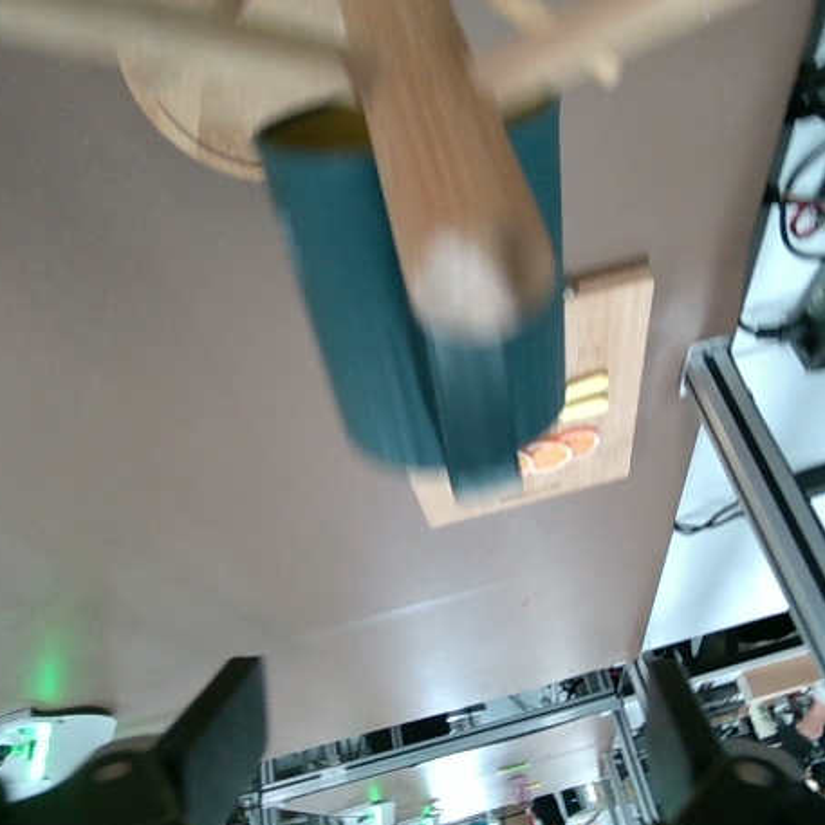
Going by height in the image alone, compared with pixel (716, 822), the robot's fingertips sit higher.
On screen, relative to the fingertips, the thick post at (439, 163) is higher.
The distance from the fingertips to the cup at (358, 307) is 9.4 centimeters.
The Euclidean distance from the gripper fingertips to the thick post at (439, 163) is 11.9 centimeters.
